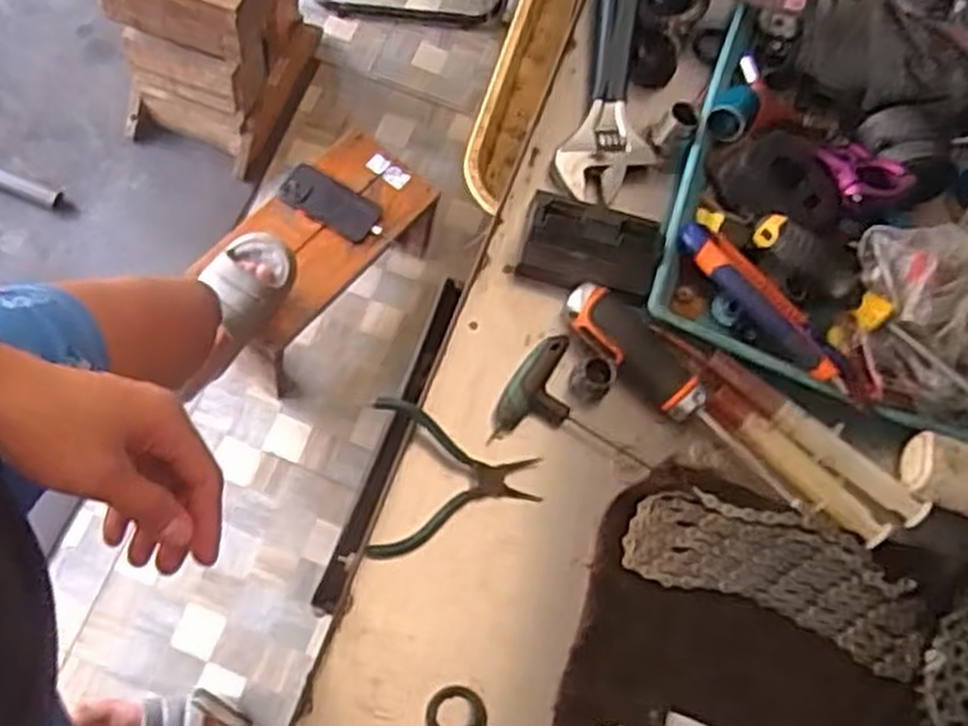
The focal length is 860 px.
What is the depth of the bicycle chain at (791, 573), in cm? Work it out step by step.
Opposite edges: (634, 510), (925, 630)
Physical size across the view ≈ 20.3 cm
Size in the image = √((925 - 634)² + (630 - 510)²) = 315 px
Depth = focal length · physical size / size in the image = 860 · 20.3 / 315 = 55.4 cm
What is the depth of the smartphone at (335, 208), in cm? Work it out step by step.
Opposite edges: (285, 177), (378, 230)
Physical size across the view ≈ 17.7 cm
Size in the image = √((378 - 285)² + (230 - 177)²) = 107 px
Depth = focal length · physical size / size in the image = 860 · 17.7 / 107 = 142.3 cm
